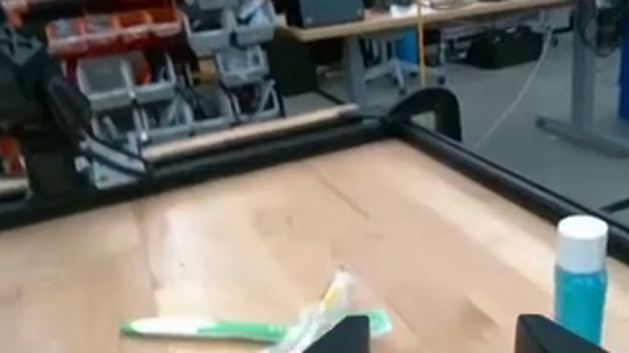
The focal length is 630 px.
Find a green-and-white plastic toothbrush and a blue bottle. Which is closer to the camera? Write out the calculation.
Green-and-white plastic toothbrush: at (160, 326), depth ≈ 41.3 cm
Blue bottle: at (583, 229), depth ≈ 29.7 cm
Comparison: 29.7 < 41.3
Answer: blue bottle
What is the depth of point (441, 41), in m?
4.71
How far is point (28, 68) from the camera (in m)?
0.56
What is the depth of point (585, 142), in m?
3.10
